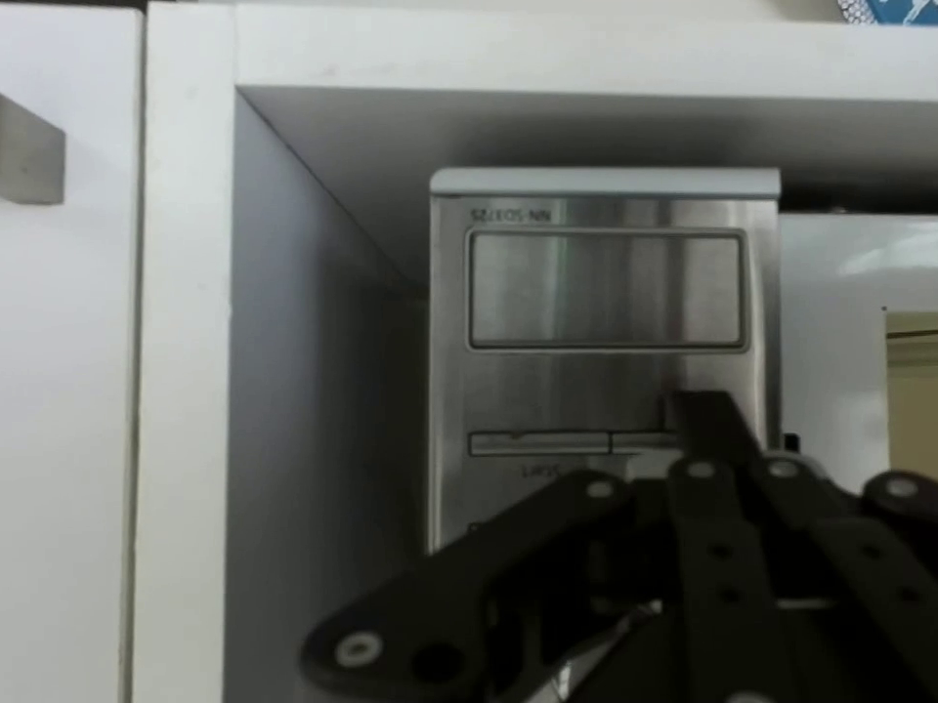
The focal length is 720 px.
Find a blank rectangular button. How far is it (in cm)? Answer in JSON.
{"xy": [487, 442], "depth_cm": 16.9}
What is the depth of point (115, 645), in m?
0.154
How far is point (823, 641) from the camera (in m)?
0.089
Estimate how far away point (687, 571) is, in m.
0.092
